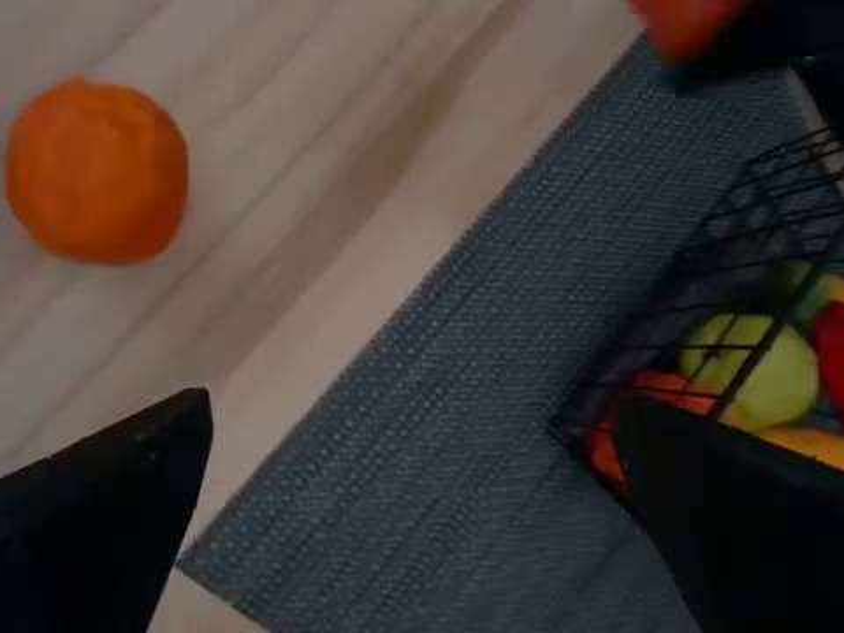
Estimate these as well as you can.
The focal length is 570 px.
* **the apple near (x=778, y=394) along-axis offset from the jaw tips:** 197 mm.
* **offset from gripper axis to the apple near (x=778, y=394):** Right: 226 mm; down: 95 mm.
